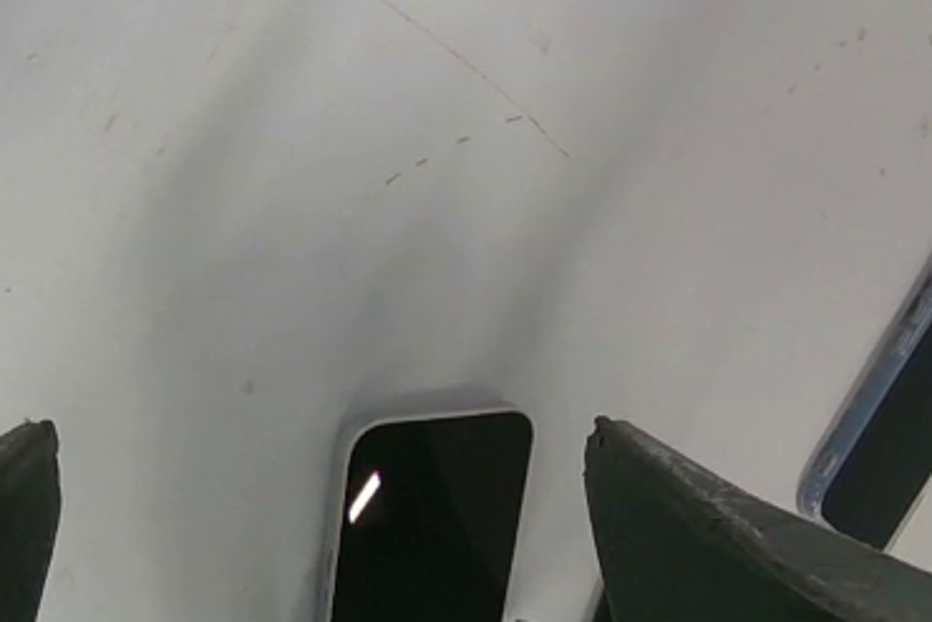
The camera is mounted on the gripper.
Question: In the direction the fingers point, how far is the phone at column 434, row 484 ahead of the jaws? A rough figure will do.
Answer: Approximately 0.08 m.

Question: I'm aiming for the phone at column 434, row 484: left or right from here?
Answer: It's right for the phone at column 434, row 484.

